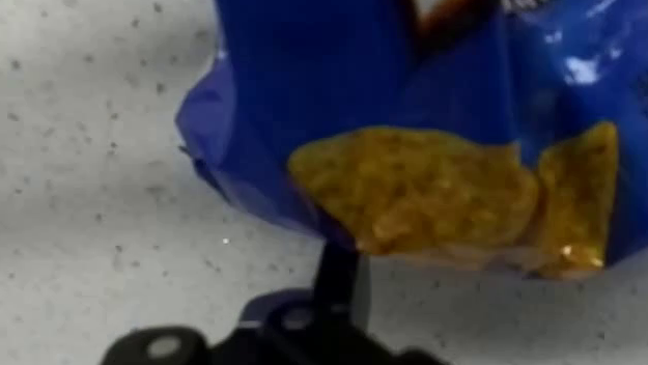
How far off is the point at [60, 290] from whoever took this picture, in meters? 0.215
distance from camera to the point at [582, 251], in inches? 4.9
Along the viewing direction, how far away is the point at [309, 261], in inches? 7.8
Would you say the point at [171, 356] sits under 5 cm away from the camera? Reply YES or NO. NO.
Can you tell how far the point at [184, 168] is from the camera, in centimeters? 19.3
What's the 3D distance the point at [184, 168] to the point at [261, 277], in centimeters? 3.5
